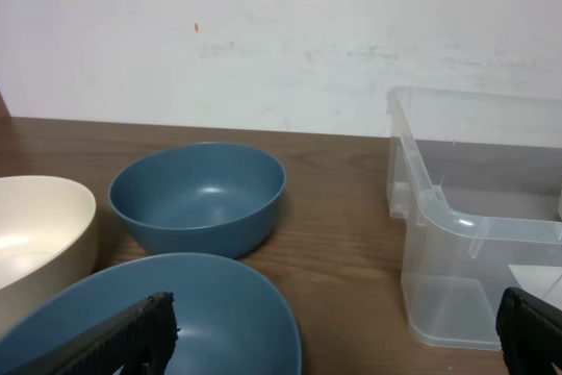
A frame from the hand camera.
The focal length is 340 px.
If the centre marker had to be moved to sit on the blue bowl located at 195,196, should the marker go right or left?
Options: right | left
left
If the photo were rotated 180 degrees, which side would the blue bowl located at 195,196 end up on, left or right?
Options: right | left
right
